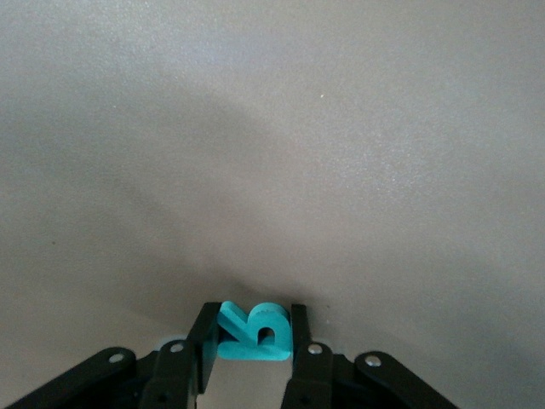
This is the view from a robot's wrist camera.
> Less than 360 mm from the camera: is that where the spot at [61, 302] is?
yes
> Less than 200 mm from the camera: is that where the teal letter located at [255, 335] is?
yes
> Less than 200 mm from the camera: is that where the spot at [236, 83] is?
yes
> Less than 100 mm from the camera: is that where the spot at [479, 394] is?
no
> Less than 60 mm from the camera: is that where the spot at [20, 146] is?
no
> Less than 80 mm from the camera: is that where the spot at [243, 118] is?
no
